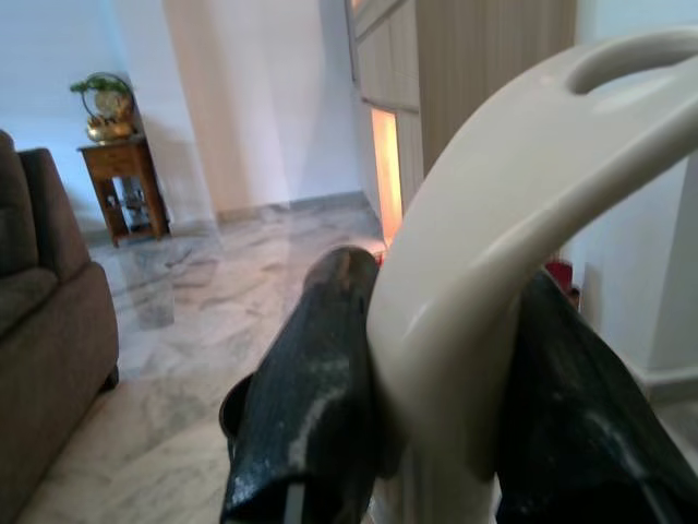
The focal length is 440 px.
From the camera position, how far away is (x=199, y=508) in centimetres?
103.1

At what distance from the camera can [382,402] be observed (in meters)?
0.064

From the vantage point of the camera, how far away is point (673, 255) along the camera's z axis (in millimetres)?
987

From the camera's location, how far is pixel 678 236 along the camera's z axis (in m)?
0.969

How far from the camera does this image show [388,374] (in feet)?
0.203

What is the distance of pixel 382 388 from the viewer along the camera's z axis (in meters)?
0.063

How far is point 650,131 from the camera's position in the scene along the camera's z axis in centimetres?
6.6

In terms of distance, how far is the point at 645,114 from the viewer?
67 millimetres
